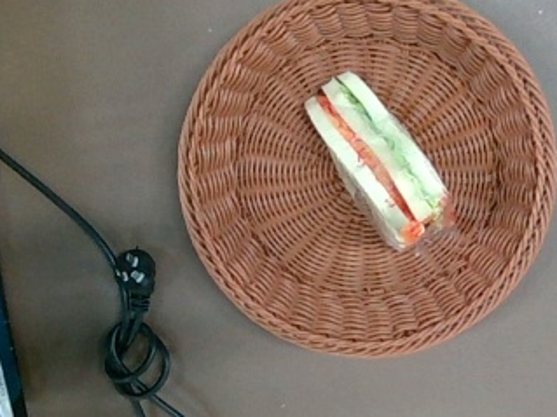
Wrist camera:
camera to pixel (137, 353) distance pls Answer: 629mm
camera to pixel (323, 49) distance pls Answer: 548mm
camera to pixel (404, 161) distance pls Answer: 471mm
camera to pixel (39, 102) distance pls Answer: 601mm
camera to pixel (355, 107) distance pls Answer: 512mm
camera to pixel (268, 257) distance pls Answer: 584mm
